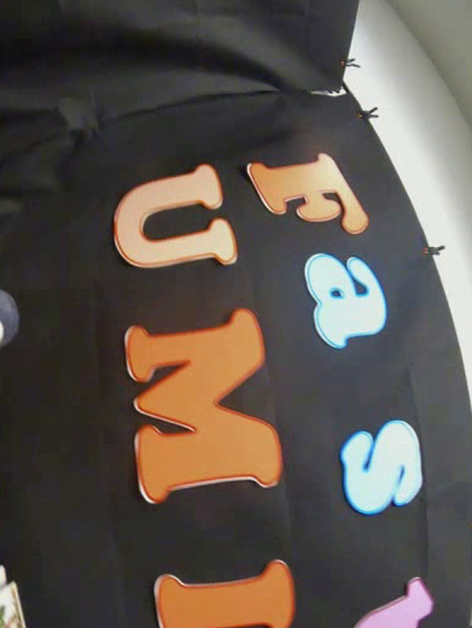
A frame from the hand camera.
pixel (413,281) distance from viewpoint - 97 cm
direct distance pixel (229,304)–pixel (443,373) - 67 cm
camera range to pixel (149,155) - 104 cm
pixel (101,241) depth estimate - 91 cm
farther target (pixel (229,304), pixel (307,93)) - pixel (307,93)
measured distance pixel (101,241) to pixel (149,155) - 32 cm
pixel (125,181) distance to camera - 99 cm
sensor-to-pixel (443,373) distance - 89 cm
